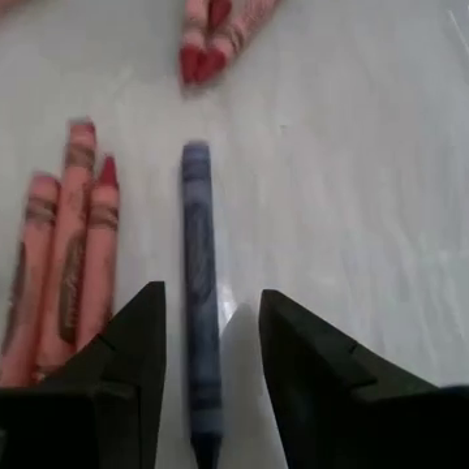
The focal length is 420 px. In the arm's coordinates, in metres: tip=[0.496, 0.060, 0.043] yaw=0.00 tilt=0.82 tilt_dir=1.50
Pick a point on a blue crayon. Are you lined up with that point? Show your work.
Blue crayon: at (197, 287)
Spot straight below the gripper: (211, 314)
Error right in the picture: about -0.003 m
Error up in the picture: about 0.008 m
Picture right, in the arm's axes = (cos(yaw), sin(yaw)) = (cos(0.00), sin(0.00)) = (1.000, 0.000)
Picture up, in the arm's axes = (-sin(yaw), cos(yaw)) = (0.000, 1.000)
Move = error right * picture right + error up * picture up = -0.003 * (1.000, 0.000) + 0.008 * (0.000, 1.000) = (-0.003, 0.008) m
Target = tip + move = (0.496, 0.060) + (-0.003, 0.008) = (0.493, 0.068) m
Length of the move = sqrt((-0.003)^2 + 0.008^2) = 0.009 m
Lined up (within 0.02 m)? 0.009 < 0.02, so yes
